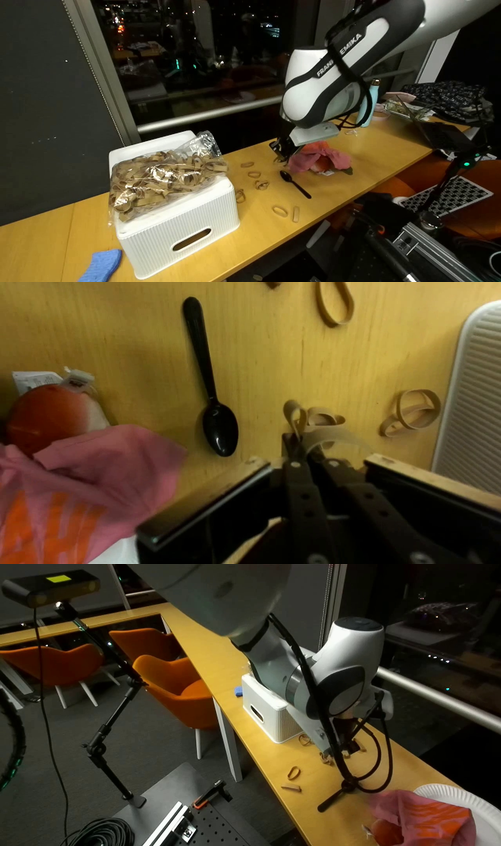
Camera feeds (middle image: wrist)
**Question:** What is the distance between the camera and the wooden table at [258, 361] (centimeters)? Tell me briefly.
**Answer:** In camera coordinates, the wooden table at [258, 361] has a depth of 27.6 cm.

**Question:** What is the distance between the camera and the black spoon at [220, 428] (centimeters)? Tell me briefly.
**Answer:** In camera coordinates, the black spoon at [220, 428] has a depth of 29.1 cm.

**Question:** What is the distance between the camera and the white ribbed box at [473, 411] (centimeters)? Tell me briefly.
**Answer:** In camera coordinates, the white ribbed box at [473, 411] has a depth of 27.4 cm.

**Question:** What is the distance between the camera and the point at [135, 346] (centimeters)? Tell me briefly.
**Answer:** In camera coordinates, the point at [135, 346] has a depth of 26.6 cm.

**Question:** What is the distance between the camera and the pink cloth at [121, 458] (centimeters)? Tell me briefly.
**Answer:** In camera coordinates, the pink cloth at [121, 458] has a depth of 26.4 cm.

